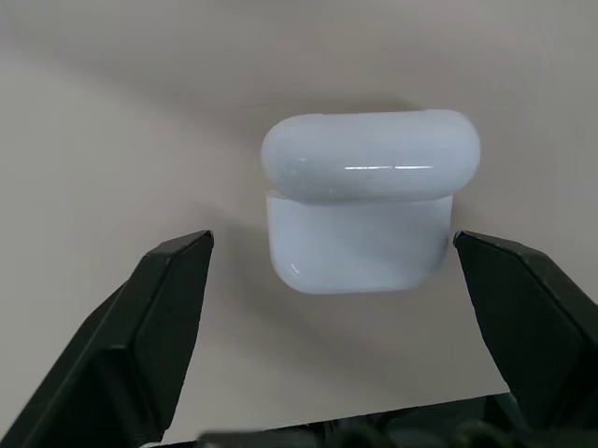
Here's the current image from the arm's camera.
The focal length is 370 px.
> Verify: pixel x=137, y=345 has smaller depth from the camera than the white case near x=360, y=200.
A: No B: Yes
B
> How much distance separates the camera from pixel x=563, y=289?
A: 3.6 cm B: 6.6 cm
B
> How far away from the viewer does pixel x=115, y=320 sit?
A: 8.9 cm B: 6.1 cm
B
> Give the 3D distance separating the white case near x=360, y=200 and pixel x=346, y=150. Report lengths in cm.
1.2 cm.
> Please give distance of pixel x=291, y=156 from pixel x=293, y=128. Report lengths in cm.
0.6 cm.
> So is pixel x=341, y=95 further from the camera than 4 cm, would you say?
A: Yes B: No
A
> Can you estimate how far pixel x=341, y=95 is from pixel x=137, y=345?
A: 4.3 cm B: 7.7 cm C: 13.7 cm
B
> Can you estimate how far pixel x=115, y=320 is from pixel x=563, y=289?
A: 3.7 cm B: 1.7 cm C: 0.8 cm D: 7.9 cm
D
